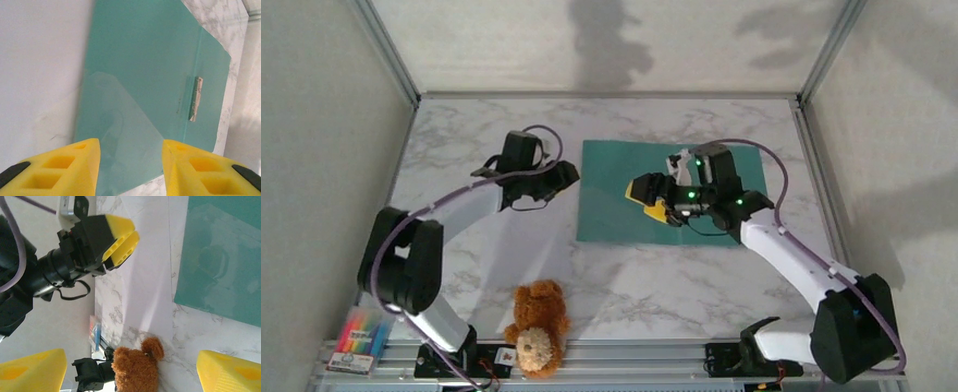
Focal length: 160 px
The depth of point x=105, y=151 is 0.21 m.
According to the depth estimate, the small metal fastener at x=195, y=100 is 0.35 m from the camera.
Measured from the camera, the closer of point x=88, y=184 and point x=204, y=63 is point x=88, y=184.
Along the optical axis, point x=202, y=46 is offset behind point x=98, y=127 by 0.16 m.
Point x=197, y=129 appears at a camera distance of 0.40 m.
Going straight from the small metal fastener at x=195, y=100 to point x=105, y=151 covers 0.24 m.
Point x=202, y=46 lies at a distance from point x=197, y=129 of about 0.20 m.
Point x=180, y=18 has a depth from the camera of 0.28 m.
